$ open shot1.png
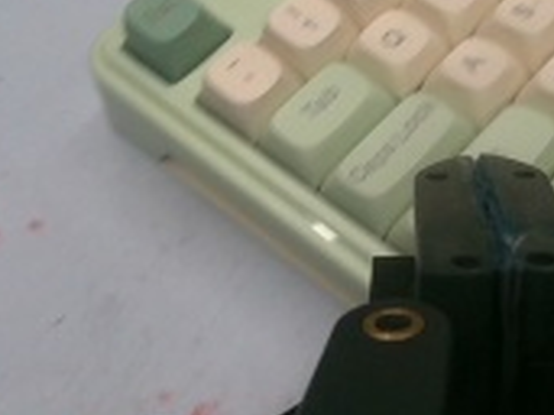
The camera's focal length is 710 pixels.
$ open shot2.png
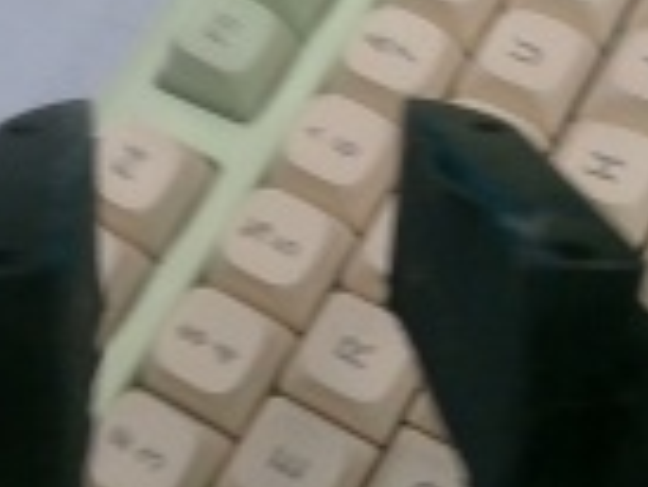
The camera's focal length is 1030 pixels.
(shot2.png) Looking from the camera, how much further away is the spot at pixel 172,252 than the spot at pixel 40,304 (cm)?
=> 8.7 centimetres
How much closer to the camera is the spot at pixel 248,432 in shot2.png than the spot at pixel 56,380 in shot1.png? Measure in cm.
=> 2.9 centimetres
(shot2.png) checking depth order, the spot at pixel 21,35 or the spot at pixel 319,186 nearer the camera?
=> The spot at pixel 319,186
